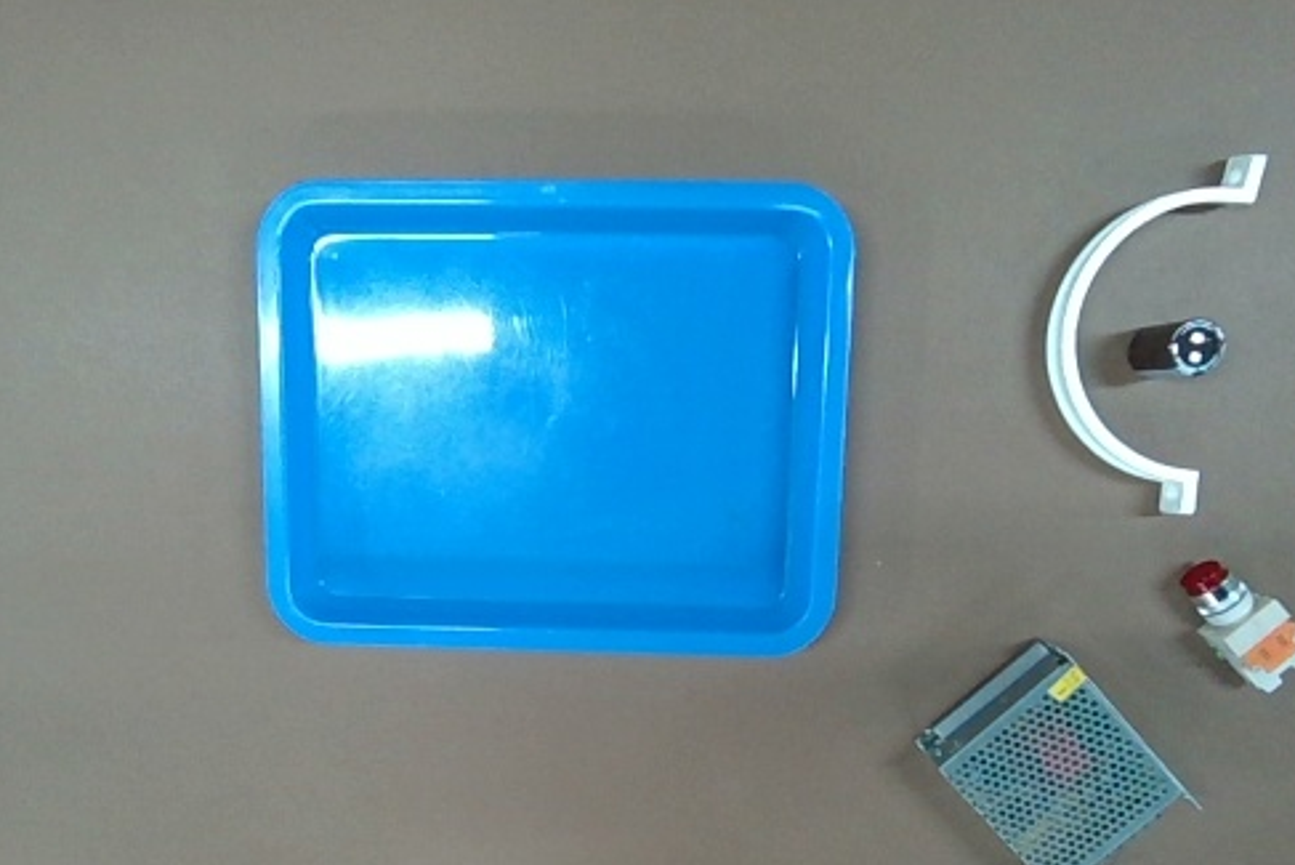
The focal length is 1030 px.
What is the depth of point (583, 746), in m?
0.646
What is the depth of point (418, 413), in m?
0.614
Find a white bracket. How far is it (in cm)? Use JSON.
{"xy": [1240, 184], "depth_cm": 55.5}
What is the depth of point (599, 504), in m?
0.619
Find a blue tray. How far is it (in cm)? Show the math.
Location: (554, 400)
Edge pixels: (264, 417), (844, 417)
Apparent size = 844 − 264 = 580 px
Physical size ≈ 33.0 cm
Depth = focal length × physical size ÷ apparent size = 1030 × 33.0 ÷ 580 = 58.6 cm
